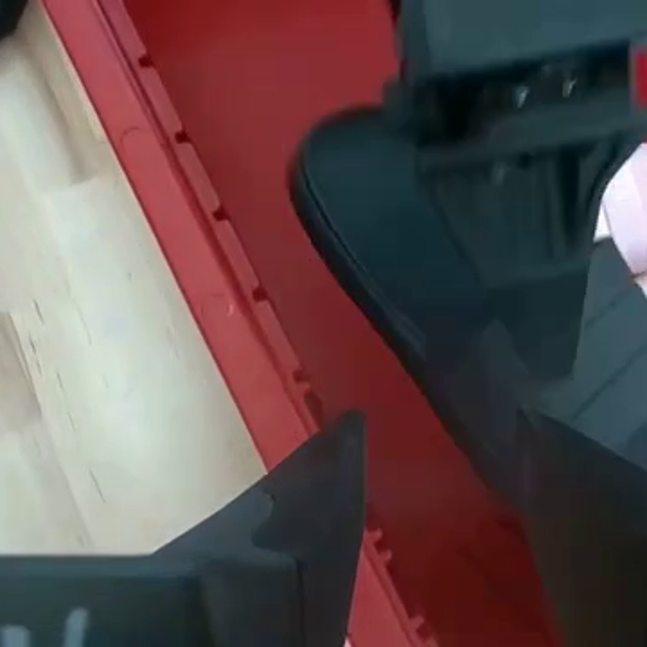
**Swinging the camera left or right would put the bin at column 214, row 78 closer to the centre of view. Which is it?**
left

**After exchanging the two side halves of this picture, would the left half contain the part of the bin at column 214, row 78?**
no

